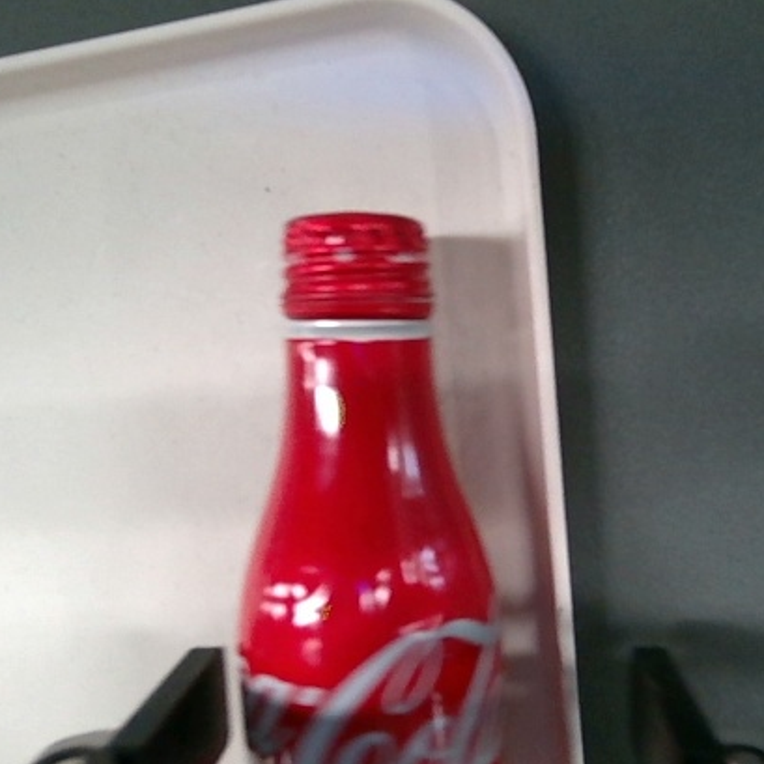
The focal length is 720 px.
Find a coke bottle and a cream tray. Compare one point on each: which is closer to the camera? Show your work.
Coke bottle: at (365, 587), depth ≈ 12.7 cm
Cream tray: at (84, 340), depth ≈ 18.6 cm
Depths: 12.7 < 18.6
Answer: coke bottle
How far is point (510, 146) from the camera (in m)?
0.161
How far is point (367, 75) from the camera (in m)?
0.166
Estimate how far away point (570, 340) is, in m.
0.166
